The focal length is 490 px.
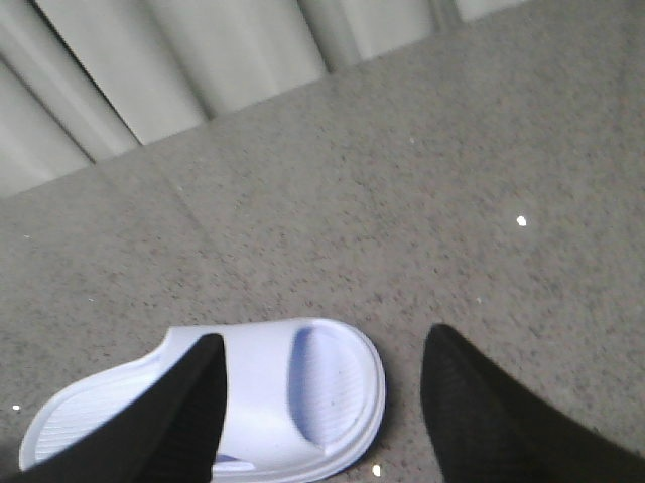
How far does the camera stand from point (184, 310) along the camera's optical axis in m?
0.400

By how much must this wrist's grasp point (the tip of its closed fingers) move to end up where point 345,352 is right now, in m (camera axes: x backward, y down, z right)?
(-0.175, 0.040, 0.010)

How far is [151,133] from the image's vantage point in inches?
25.54

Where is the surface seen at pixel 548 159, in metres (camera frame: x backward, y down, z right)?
(-0.370, -0.053, 0.166)

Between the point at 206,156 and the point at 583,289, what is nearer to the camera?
the point at 583,289

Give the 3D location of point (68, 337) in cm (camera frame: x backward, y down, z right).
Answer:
(-42.8, 9.2, -22.2)

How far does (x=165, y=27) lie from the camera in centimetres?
59.4

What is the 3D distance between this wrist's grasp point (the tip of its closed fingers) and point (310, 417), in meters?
0.173

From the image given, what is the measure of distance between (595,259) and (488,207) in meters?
0.082

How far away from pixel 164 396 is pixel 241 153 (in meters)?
0.482

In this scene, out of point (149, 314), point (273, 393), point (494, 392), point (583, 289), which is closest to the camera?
point (494, 392)

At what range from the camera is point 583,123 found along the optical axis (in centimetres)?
38.4

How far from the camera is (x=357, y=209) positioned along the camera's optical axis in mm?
409

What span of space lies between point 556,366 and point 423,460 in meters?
0.086

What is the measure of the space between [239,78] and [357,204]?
0.309 m

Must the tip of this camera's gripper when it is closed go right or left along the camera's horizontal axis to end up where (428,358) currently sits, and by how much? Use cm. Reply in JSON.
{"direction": "right", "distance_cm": 2.2}

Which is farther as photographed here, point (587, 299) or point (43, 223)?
point (43, 223)

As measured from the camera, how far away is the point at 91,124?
63.6cm

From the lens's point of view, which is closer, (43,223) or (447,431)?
(447,431)

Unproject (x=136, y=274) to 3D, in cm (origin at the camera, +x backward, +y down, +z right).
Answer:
(-45.7, 4.0, -17.5)

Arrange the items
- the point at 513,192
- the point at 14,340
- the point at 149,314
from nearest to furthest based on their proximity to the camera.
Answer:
1. the point at 513,192
2. the point at 149,314
3. the point at 14,340

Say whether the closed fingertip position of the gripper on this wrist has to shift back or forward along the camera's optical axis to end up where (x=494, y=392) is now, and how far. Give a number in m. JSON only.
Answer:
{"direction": "back", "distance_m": 0.034}

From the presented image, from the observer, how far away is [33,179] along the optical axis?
26.99 inches

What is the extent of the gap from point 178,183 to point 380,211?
0.261 meters

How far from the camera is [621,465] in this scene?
0.062 meters

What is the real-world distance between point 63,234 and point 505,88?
0.490 m

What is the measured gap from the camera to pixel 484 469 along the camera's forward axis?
79 mm
